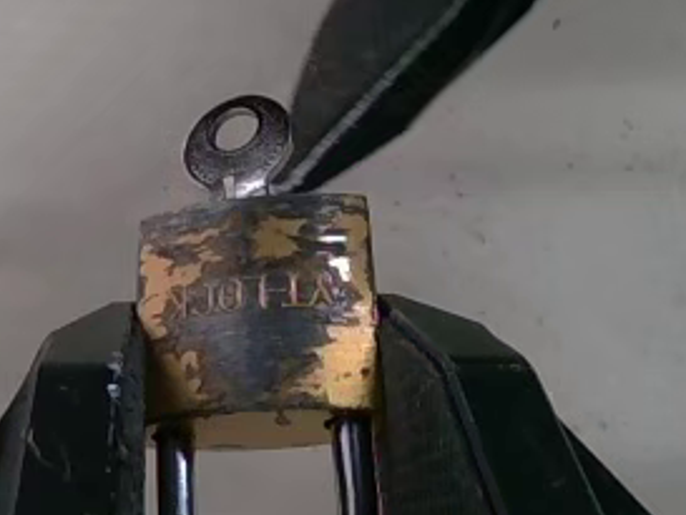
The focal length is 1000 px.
**Quick check: how far is pixel 237,413 from the brass padlock seen at 255,322, in inches? Number only.**
0.4

**Which one is closer up, the key seen at 239,144 or pixel 94,508?**
pixel 94,508

**Which object has the greater depth, the brass padlock seen at 255,322 or pixel 325,91?**
pixel 325,91

**distance camera pixel 481,503
Use inches. Number only.**
2.7

**Pixel 280,144 closer than 2 inches to the lens? (Y/N)**
N

**Depth reading at pixel 129,408, in inches? Number only.**
3.2

**Checking: how far is pixel 184,460 from my camera right now, in inches? Number only.**
3.6

